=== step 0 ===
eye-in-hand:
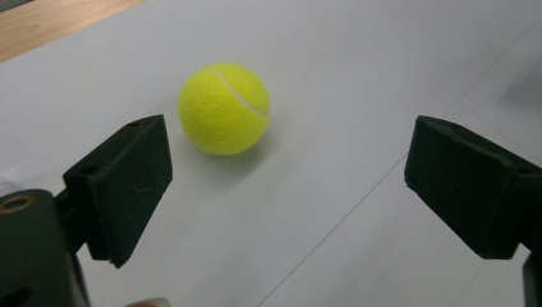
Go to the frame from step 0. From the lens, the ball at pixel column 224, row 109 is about 17.2 centimeters away.
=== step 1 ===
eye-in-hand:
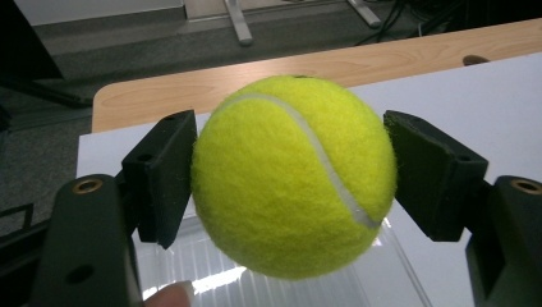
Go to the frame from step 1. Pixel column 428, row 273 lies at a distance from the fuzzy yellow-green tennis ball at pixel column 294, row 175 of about 21.2 centimeters.
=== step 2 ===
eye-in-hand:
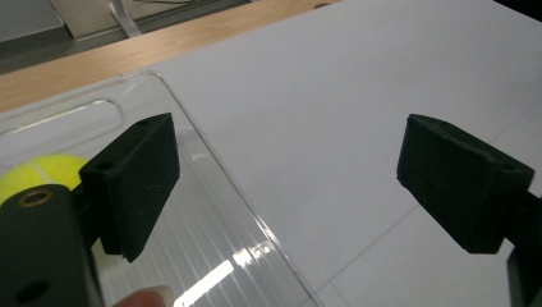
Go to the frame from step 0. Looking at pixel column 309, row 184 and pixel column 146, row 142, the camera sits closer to pixel column 146, row 142.
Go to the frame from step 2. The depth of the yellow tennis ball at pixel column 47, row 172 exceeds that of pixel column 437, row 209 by 8.1 centimeters.
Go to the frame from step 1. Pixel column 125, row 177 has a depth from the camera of 7.6 centimeters.
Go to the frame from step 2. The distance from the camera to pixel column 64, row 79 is 33.5 centimeters.
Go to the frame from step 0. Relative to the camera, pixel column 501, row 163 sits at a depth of 6.5 centimeters.
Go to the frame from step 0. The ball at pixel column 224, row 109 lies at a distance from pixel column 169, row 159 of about 8.2 centimeters.
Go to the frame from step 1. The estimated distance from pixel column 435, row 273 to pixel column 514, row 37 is 48.1 centimeters.
